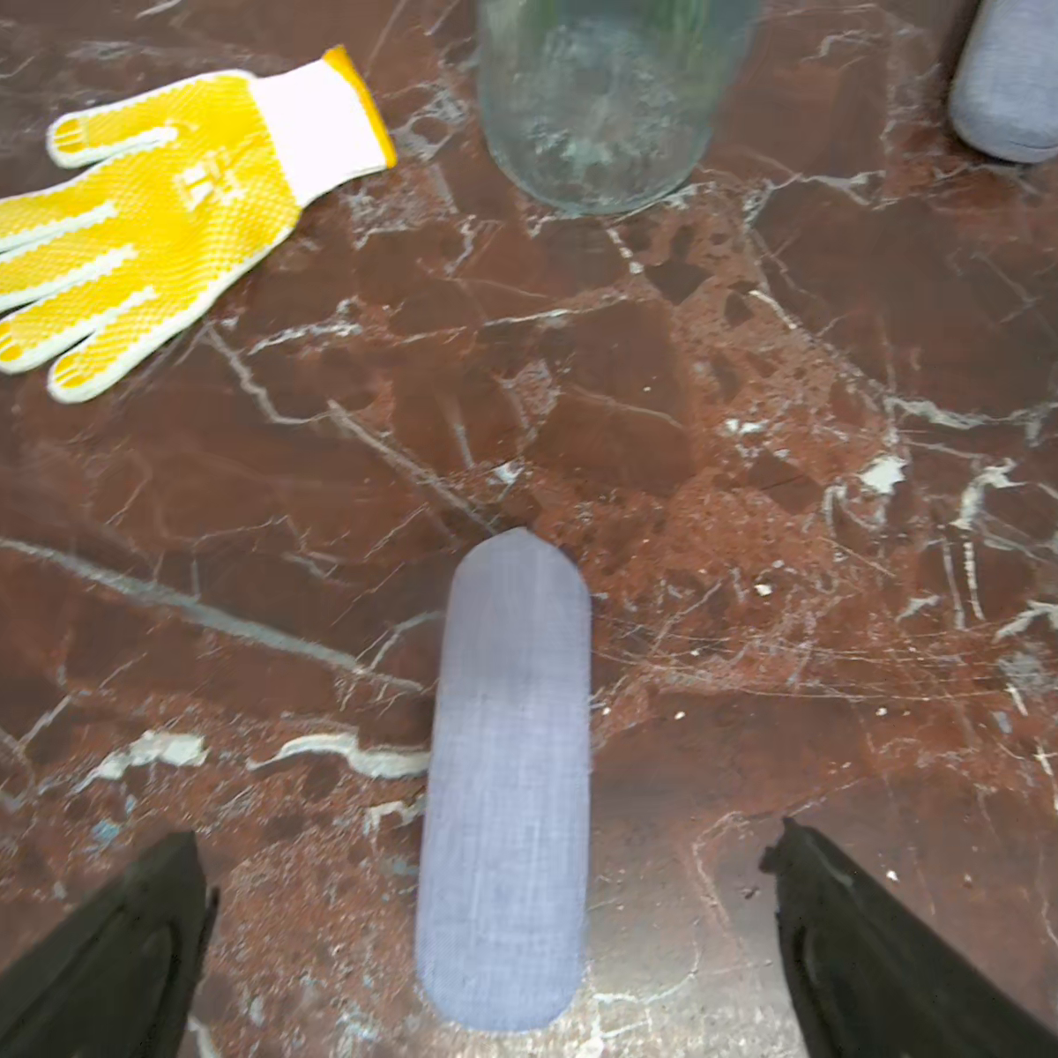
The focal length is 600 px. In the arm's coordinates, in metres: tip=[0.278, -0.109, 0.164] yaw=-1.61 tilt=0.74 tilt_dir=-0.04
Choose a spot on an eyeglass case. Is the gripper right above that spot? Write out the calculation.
Eyeglass case: pixel (505, 778)
Going straight down, the gripper lands at: (488, 773)
Offset right in the picture ~ 0.007 m
Offset up in the picture ~ -0.001 m
Picture right, in the arm's axes = (cos(yaw), sin(yaw)) = (cos(-1.61), sin(-1.61)) = (-0.039, -0.999)
Picture up, in the arm's axes = (-sin(yaw), cos(yaw)) = (0.999, -0.039)
Move = offset right * picture right + offset up * picture up = 0.007 * (-0.039, -0.999) + (-0.001) * (0.999, -0.039) = (-0.001, -0.007) m
Goal = tip + move = (0.278, -0.109) + (-0.001, -0.007) = (0.277, -0.116) m
Distance to move = sqrt((-0.001)**2 + (-0.007)**2) = 0.007 m
Lined up (within 0.02 m)? 0.007 < 0.02, so yes
